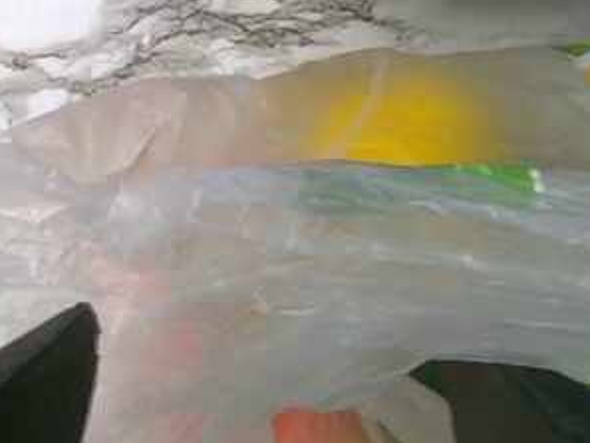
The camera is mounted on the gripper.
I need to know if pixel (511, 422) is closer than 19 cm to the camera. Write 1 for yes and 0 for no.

1

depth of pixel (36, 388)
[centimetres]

Close to 11.7 cm.

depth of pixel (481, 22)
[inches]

About 13.2 in.

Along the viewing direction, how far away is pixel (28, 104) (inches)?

Estimated at 15.7 in.

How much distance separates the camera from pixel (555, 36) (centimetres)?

Depth: 32.7 cm.

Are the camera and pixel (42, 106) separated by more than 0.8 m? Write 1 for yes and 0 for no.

0

